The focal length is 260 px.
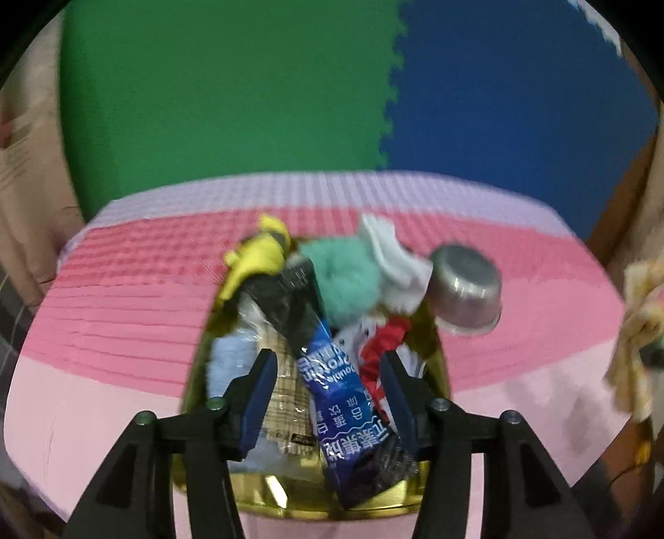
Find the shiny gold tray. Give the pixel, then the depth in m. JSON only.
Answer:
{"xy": [291, 494], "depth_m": 0.120}

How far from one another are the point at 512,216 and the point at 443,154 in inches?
8.02

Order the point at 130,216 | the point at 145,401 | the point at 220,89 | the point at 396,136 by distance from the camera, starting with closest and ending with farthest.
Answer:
the point at 145,401 → the point at 220,89 → the point at 130,216 → the point at 396,136

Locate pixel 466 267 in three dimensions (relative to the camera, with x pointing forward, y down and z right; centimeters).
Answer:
(24.2, -1.9, 14.7)

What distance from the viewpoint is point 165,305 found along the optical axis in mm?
242

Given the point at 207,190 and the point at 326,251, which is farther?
the point at 207,190

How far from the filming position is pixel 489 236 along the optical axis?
36.7 cm

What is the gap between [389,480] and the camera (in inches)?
4.23

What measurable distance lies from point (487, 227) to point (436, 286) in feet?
0.825

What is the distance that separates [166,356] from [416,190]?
1.561ft

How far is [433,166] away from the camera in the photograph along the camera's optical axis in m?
0.481

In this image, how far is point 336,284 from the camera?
18.2cm

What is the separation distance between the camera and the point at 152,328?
221 millimetres

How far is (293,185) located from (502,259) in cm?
37.5

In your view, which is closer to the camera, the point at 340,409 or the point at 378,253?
the point at 340,409

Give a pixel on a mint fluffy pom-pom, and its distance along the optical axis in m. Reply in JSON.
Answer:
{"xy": [345, 278], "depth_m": 0.184}

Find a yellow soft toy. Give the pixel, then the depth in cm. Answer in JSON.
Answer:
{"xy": [257, 257], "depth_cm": 19.2}

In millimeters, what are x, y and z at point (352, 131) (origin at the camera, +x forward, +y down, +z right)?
(428, -297, 48)

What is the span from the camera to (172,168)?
1.402 ft

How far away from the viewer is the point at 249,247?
7.82 inches

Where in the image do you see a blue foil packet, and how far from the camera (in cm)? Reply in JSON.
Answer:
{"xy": [345, 411], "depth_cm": 12.8}
